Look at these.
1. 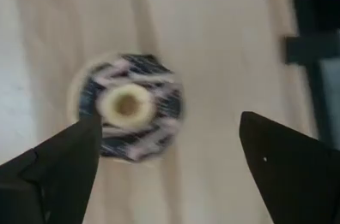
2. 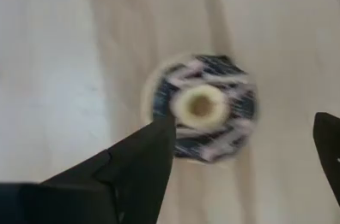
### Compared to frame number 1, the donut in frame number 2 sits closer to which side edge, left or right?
right

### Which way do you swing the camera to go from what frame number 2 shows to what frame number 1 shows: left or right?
right

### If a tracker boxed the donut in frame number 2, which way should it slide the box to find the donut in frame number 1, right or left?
left

